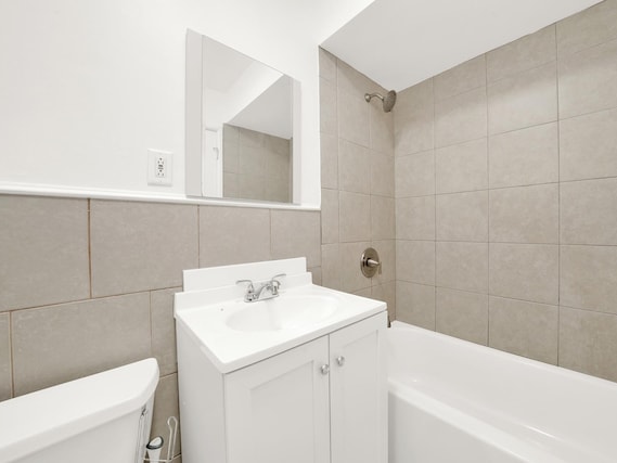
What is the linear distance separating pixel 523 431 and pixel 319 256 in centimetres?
131

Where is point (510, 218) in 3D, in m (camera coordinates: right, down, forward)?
(1.12, -0.07, 1.29)

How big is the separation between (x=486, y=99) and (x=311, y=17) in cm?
108

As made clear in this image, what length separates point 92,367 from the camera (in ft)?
2.53

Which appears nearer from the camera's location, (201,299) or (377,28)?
(201,299)

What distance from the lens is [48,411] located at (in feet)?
1.87

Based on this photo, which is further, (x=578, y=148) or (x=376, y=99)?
(x=376, y=99)

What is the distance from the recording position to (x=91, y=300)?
770mm

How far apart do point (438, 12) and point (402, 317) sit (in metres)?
1.81

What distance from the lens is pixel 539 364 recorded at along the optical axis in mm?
1157

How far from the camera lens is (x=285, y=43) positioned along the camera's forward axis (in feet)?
3.98

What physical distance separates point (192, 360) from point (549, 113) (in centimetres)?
189

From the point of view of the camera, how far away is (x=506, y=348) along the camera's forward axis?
1.32 metres

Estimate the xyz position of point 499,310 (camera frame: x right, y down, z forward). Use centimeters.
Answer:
(110, 45, 134)

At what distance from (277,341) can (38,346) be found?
2.16 ft

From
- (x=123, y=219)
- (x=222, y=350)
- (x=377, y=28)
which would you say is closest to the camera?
(x=222, y=350)

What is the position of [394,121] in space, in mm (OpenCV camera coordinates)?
(656, -828, 1809)

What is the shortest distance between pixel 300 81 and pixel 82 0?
0.82 metres

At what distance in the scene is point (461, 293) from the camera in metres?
1.49

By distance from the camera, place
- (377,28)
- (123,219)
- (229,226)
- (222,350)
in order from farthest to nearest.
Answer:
(377,28) → (229,226) → (123,219) → (222,350)

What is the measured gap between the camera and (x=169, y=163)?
902 millimetres

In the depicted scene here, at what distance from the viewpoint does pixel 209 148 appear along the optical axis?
3.26ft
